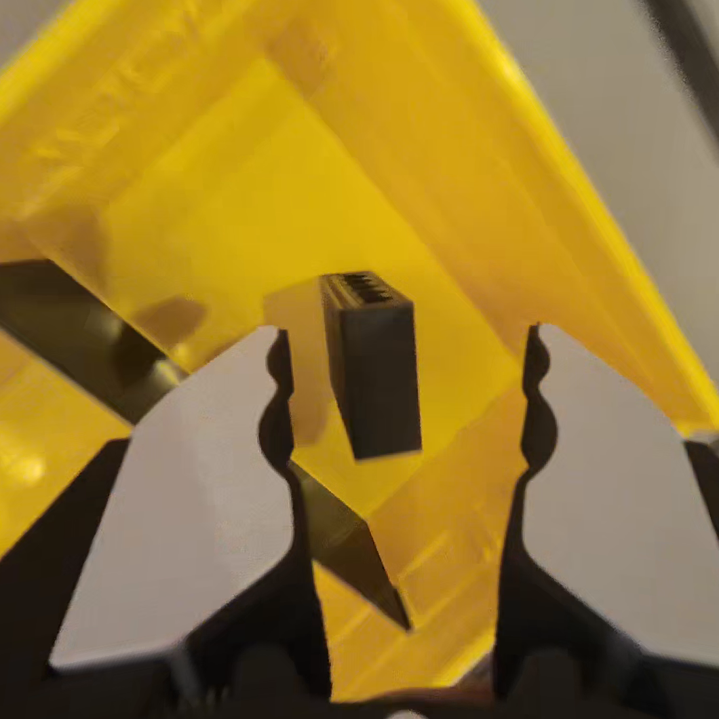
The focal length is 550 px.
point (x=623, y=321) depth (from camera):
183mm
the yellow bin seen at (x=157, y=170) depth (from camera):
225mm
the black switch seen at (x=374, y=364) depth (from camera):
174mm
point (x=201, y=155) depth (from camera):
226mm
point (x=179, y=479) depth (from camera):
85mm
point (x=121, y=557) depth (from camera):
73mm
